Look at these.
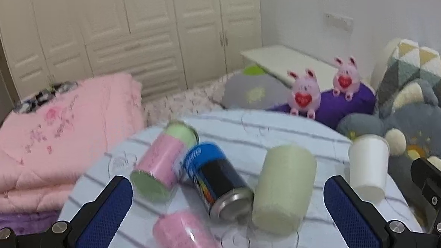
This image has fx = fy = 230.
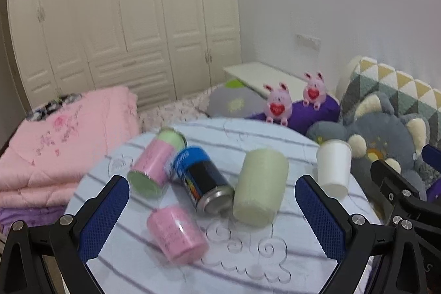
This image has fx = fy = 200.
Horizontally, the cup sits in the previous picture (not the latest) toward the right.
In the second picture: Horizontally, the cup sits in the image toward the right.
